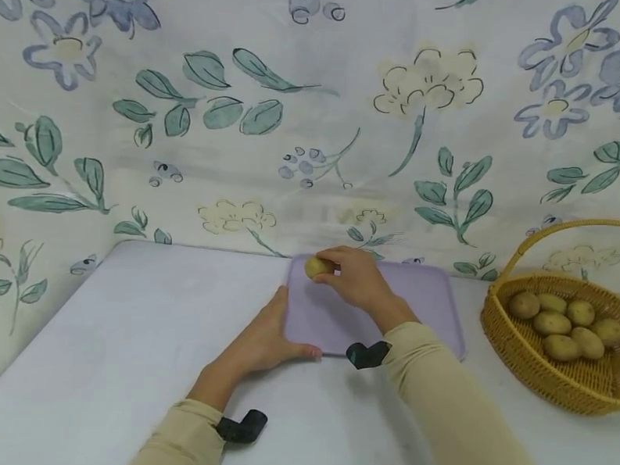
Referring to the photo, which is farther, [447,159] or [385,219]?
[385,219]

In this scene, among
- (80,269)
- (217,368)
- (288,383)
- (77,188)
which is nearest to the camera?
(217,368)

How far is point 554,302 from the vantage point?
586 millimetres

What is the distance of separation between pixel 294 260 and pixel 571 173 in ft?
1.584

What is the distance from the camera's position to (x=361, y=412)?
0.495m

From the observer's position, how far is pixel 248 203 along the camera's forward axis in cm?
63.0

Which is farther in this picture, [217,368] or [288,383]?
[288,383]

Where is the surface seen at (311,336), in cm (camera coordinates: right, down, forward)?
(0.4, 17.6, 58.1)

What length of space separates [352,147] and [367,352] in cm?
30.4

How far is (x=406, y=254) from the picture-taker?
67.5cm

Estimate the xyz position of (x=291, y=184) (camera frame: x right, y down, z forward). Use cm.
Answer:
(-2.7, -8.2, 58.3)

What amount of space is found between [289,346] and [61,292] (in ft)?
1.223

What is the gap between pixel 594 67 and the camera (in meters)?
0.389

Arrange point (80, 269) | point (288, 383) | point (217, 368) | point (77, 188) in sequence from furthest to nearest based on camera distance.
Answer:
point (80, 269), point (77, 188), point (288, 383), point (217, 368)

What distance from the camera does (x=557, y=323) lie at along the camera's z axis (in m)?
0.559

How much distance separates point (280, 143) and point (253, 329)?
28.6 centimetres

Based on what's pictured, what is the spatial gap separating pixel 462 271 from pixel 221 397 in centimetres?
47.5

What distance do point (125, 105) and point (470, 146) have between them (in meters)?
0.473

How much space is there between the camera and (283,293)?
60.4 cm

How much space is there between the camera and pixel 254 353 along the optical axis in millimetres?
492

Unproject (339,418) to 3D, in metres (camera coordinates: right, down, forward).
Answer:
(0.039, 0.266, 0.488)

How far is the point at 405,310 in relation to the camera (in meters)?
0.484

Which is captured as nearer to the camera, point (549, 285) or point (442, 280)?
point (549, 285)
